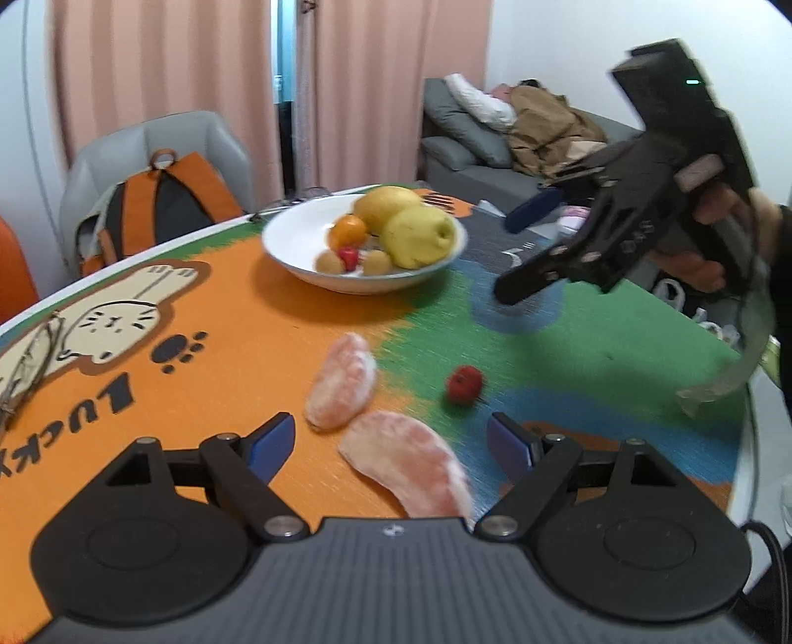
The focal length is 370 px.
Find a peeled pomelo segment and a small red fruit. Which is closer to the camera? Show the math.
Peeled pomelo segment: pixel (391, 448), depth ≈ 19.1 cm
Small red fruit: pixel (466, 383), depth ≈ 22.5 cm
Compare the depths: 19.1 < 22.5
Closer to the camera: peeled pomelo segment
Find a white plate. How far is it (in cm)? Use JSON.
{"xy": [295, 233], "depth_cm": 37.6}
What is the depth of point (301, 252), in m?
0.36
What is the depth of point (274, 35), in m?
1.09
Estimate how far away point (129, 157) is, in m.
0.60
